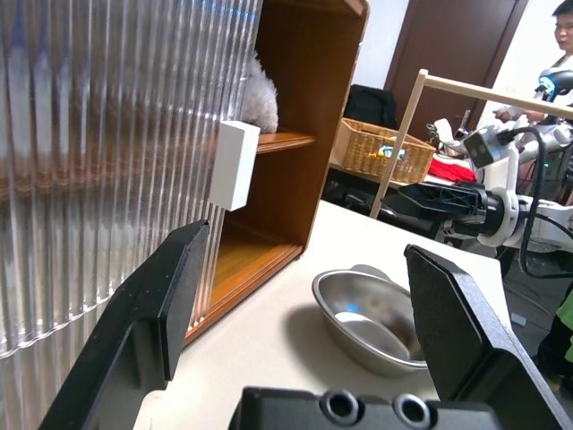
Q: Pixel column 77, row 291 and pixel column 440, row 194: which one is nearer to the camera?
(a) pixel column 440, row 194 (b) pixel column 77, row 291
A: b
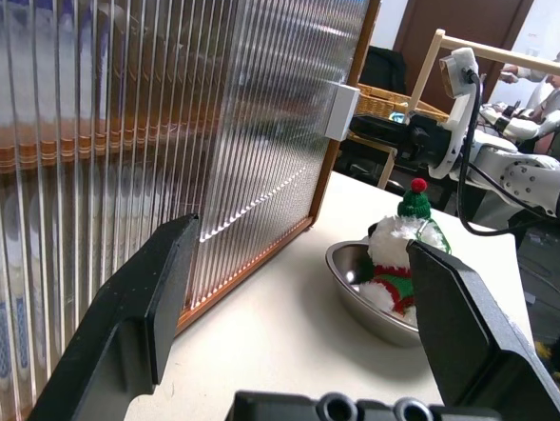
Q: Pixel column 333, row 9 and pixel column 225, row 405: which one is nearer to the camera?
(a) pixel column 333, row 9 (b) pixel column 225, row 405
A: b
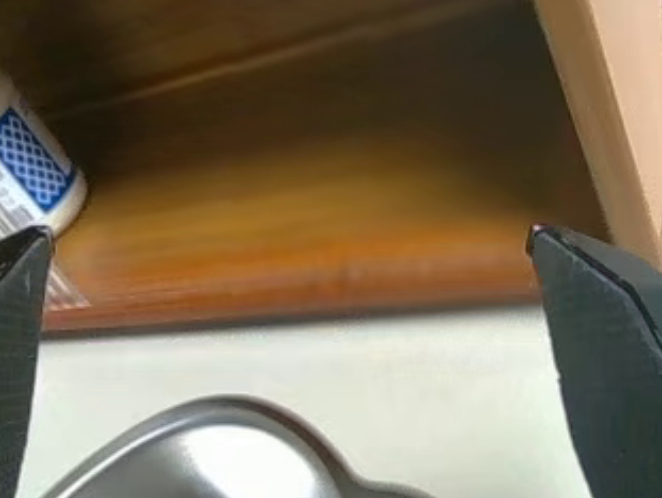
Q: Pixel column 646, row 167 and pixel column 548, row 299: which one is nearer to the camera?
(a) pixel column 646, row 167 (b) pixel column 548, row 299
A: b
